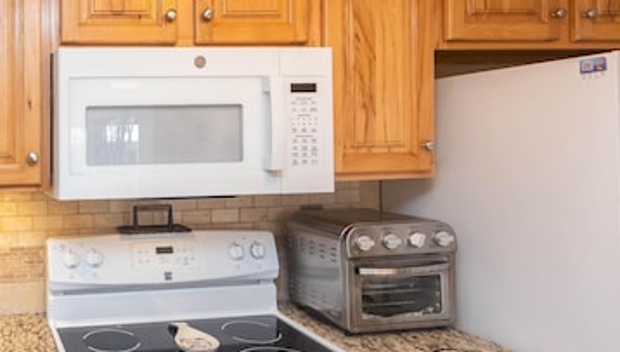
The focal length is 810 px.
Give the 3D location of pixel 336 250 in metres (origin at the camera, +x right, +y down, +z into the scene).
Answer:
(0.07, 0.20, 2.14)

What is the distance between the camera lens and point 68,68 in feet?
6.39

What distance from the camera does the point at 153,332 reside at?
218cm

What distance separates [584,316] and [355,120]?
788mm

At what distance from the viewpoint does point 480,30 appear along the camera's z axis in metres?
2.23

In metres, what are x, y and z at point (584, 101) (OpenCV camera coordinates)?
(0.59, -0.16, 1.73)

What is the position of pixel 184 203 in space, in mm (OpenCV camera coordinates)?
(-385, 86, 2474)

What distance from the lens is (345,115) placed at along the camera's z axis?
7.11ft

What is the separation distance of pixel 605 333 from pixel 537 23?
96 centimetres

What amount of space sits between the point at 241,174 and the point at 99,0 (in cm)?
56

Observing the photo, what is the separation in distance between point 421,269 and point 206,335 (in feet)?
1.94

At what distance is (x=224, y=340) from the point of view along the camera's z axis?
6.87ft

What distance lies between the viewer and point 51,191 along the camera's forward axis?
207 cm

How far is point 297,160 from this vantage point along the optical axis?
2078 millimetres

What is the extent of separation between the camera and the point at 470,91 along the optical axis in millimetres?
2165

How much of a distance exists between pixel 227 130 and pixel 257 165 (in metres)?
0.12

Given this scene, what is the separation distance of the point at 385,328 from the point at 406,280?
0.14 metres

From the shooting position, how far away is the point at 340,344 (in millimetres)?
2059
